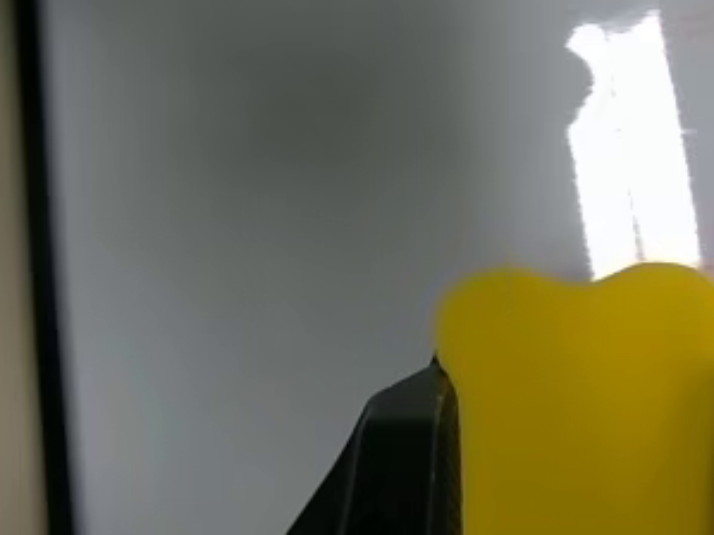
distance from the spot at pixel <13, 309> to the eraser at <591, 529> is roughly 12 centimeters
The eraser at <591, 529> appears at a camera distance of 8 centimeters.
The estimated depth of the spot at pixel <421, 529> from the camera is 7 centimeters.
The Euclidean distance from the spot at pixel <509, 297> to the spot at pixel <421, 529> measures 3 centimeters.
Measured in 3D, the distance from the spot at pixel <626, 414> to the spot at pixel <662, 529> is 1 centimeter.
